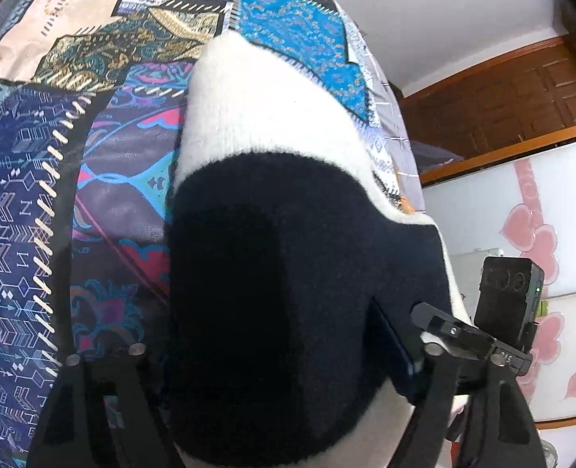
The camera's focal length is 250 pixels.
Prompt: What's the z-distance of pixel [136, 283] from the camera?
Response: Approximately 106 mm.

Prompt: Tell me how far into the scene pixel [347, 96] sits, measured from the camera.
Response: Close to 329 mm.

Prompt: What distance separates pixel [347, 96] from pixel [424, 47]?
Response: About 1757 mm.

Prompt: Camera distance of pixel [459, 320]?
Response: Roughly 142 mm.

Prompt: Report the point-to-point distance between pixel [311, 55] and pixel [174, 163].
Response: Somewhere around 287 mm.

